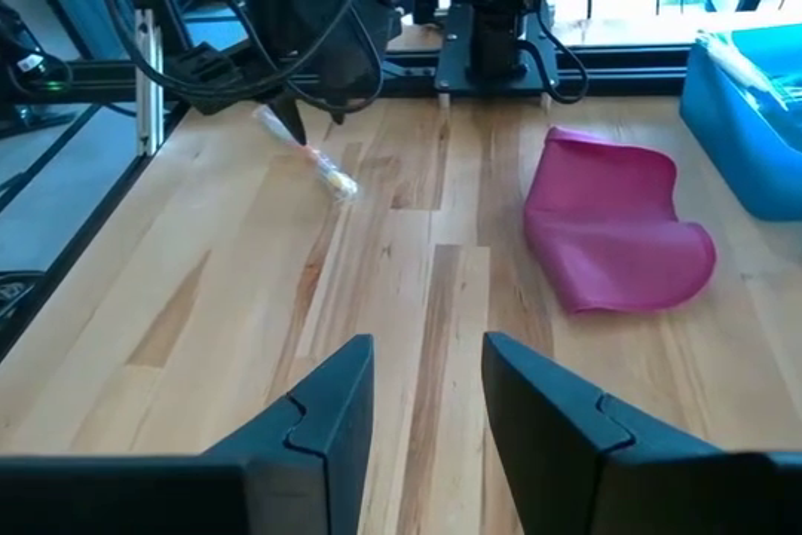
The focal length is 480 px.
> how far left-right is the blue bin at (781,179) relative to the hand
Right: 269 millimeters.
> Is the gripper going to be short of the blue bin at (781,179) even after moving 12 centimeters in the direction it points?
Yes.
